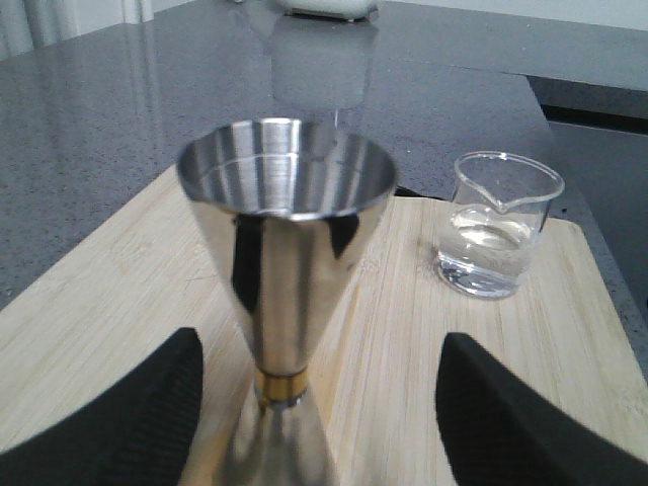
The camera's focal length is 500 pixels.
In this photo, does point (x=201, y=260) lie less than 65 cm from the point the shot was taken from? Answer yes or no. yes
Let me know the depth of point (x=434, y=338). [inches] 8.9 in
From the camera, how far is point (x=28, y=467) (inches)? 2.5 in
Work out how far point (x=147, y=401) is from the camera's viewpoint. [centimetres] 8.2 cm
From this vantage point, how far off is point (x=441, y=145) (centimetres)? 47.1 cm
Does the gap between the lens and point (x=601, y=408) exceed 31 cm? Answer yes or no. no
